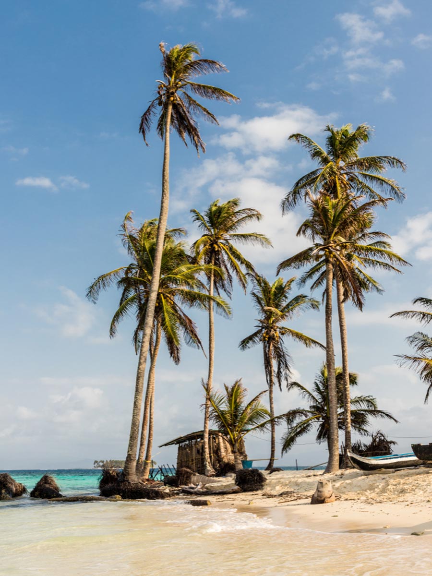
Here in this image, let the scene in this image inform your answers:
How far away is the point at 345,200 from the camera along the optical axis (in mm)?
21984

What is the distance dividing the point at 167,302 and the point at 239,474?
8.62 m

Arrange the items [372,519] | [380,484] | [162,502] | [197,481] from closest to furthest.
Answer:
[372,519], [380,484], [162,502], [197,481]

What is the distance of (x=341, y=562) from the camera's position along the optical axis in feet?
18.2

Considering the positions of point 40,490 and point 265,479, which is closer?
point 265,479

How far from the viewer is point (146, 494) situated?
18781mm

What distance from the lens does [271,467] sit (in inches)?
1024

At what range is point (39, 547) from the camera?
8.27m

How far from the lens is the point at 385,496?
1194 cm

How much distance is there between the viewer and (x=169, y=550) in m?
7.23

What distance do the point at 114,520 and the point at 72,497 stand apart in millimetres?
10302

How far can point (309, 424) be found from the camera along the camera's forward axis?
25641 millimetres

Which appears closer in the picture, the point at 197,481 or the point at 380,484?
the point at 380,484

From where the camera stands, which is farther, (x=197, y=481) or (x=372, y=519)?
(x=197, y=481)

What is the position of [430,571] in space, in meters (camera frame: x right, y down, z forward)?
(2.12, 2.80, 4.79)

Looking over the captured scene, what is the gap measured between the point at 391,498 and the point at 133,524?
19.7 feet

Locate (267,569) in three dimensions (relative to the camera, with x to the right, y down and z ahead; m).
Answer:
(0.59, 3.19, 5.52)

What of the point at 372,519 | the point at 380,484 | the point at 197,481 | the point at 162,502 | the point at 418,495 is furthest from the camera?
the point at 197,481

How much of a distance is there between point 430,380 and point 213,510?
1112 cm

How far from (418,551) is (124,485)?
50.5 ft

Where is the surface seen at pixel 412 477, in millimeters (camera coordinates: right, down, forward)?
(5345, 5162, 13242)

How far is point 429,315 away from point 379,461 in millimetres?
6152

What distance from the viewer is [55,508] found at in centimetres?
1700
